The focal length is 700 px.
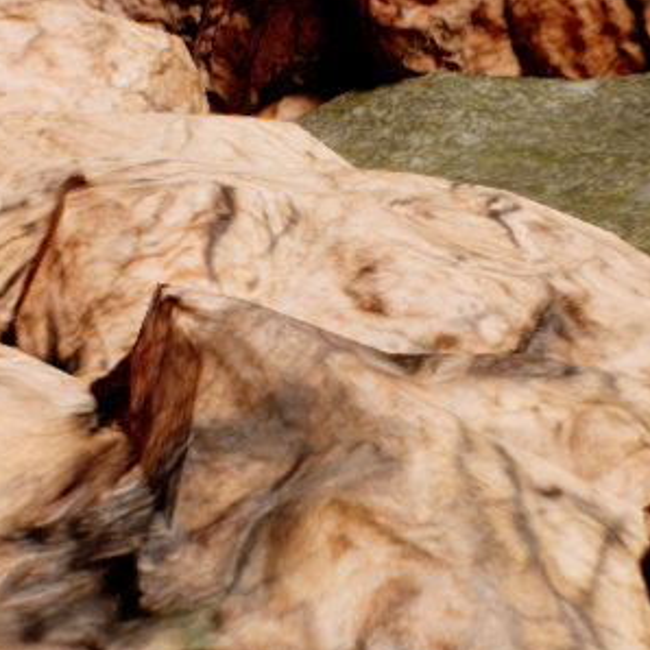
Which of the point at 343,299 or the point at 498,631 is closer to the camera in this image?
the point at 498,631

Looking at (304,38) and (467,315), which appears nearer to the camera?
(467,315)

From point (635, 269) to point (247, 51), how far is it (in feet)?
113

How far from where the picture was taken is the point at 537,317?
36.3 feet

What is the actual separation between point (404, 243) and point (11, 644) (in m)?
7.80

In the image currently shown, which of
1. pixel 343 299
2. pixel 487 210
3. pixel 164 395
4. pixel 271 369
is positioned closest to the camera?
pixel 271 369

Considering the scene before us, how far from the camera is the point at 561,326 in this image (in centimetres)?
1106

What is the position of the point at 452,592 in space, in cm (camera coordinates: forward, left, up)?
(509, -94, -188)

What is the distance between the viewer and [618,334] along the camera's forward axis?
1091 centimetres

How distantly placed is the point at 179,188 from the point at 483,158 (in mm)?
17322

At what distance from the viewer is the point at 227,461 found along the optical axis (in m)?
7.12

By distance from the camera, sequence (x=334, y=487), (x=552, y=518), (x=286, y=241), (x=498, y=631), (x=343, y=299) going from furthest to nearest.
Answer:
(x=286, y=241) > (x=343, y=299) > (x=552, y=518) > (x=334, y=487) > (x=498, y=631)

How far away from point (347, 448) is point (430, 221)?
7.73 metres

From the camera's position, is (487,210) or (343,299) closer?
(343,299)

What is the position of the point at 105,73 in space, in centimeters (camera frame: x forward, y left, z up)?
(2695, 818, 969)

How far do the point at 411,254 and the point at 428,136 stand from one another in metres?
19.7

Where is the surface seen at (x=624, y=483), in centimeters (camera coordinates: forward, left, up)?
(779, -344, -178)

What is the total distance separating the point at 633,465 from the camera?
25.5 feet

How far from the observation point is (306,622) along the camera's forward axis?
535 cm

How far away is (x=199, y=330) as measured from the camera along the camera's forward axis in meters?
8.23

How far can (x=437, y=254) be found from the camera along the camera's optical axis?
458 inches

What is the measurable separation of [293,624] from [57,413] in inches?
214

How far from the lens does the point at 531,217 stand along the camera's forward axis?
47.1 ft
